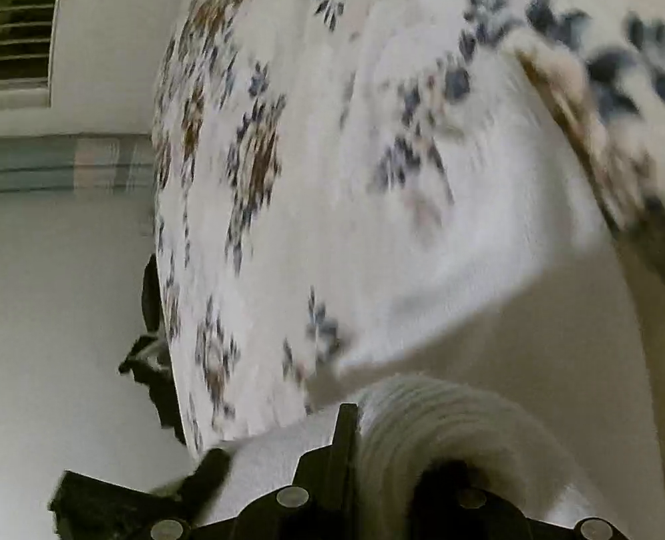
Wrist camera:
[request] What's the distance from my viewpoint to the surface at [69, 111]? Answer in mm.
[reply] 1507 mm
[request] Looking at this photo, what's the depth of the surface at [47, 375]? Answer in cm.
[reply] 163.8 cm
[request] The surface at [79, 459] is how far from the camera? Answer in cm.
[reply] 161.4 cm
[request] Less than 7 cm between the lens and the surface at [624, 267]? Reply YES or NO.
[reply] NO
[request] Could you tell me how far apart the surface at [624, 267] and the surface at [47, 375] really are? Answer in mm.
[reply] 2202 mm
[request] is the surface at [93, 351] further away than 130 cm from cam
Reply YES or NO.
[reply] YES
